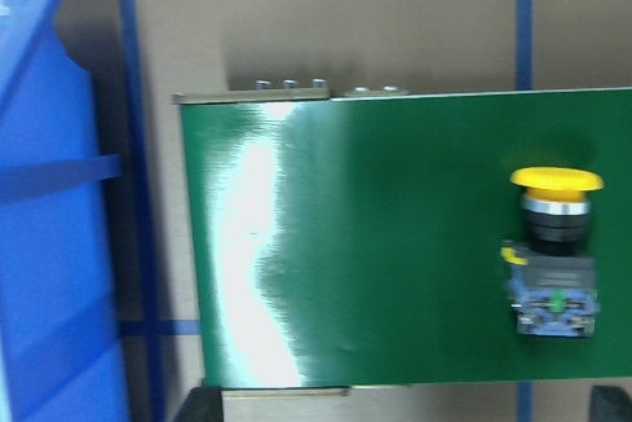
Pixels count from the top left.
wrist camera: gripper needs up or down to point at the blue bin located at (27, 167)? -> up
The blue bin located at (27, 167) is how far from the camera, in cm? A rough figure will do. Leave out the unit. -> 28
Identify whether the blue bin located at (27, 167) is left or right of the gripper in the image. -> left
